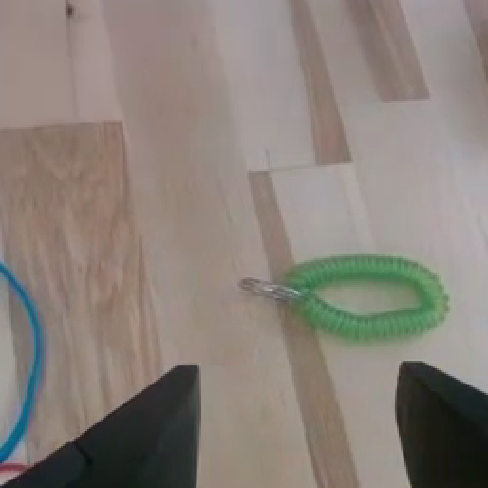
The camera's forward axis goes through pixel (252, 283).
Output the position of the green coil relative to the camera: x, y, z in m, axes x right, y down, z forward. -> (0.054, 0.015, 0.221)
